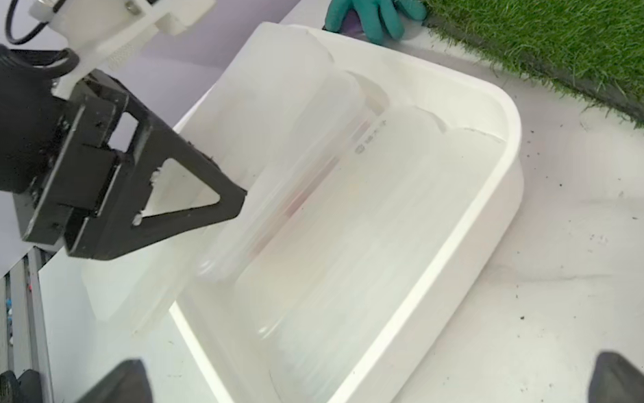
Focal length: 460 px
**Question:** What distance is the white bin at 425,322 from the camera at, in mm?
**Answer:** 275 millimeters

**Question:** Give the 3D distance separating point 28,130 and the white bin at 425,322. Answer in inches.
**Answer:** 8.7 inches

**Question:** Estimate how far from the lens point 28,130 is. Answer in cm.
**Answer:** 21.6 centimeters

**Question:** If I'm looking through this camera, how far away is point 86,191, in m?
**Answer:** 0.218 meters

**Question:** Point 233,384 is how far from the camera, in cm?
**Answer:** 30.6 centimeters

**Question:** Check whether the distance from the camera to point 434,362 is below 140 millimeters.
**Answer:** nope

